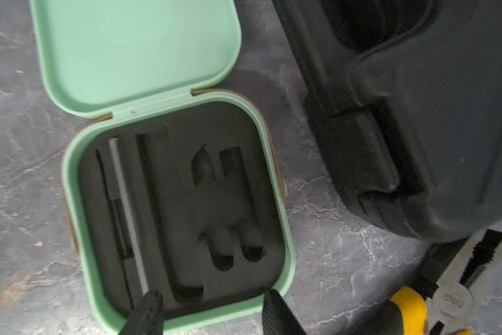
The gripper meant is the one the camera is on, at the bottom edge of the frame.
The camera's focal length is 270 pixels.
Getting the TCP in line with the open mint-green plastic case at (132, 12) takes 4.7 cm left and 9.1 cm up.
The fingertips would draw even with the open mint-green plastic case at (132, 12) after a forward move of 10.5 cm.
